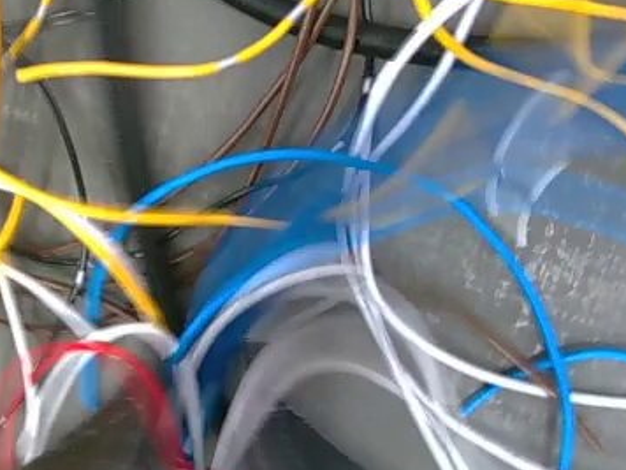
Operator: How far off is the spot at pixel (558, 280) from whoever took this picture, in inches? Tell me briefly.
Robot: That's 5.6 inches.
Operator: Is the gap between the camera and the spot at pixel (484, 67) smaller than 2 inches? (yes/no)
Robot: No
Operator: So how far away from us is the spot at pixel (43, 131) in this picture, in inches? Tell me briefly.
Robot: Its depth is about 5.5 inches.
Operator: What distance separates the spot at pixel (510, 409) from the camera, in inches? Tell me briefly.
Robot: I'd say 5.8 inches.
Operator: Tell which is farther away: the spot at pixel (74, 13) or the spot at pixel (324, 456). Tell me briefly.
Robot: That would be the spot at pixel (74, 13).
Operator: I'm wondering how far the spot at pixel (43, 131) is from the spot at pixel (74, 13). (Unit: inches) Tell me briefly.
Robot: The distance is about 1.0 inches.
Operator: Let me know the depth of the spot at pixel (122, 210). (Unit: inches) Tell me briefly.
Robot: Its depth is about 5.4 inches.
